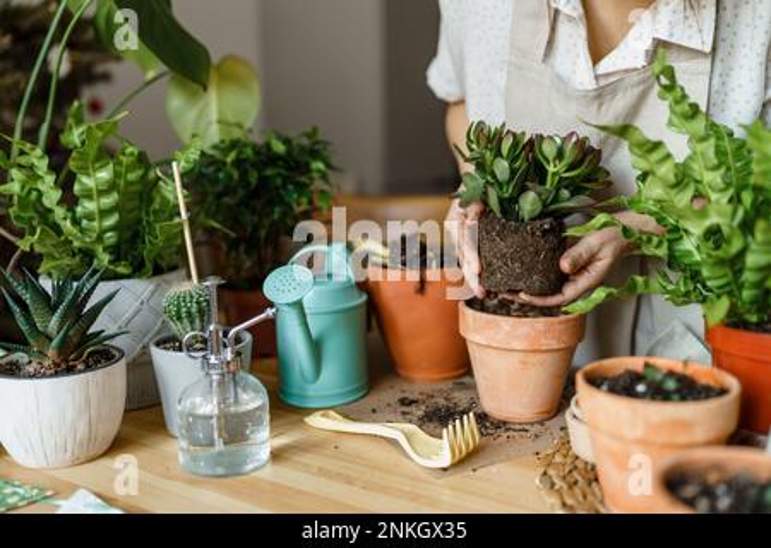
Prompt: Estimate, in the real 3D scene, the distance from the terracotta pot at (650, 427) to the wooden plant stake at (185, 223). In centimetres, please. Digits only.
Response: 58.1

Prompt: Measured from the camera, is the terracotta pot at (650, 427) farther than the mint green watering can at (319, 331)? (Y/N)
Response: N.

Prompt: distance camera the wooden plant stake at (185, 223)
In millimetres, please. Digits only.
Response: 1594

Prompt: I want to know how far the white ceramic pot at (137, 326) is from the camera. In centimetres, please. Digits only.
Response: 166.4

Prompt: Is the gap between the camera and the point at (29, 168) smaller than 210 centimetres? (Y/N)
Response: Y.

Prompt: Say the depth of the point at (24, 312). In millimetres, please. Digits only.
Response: 1532

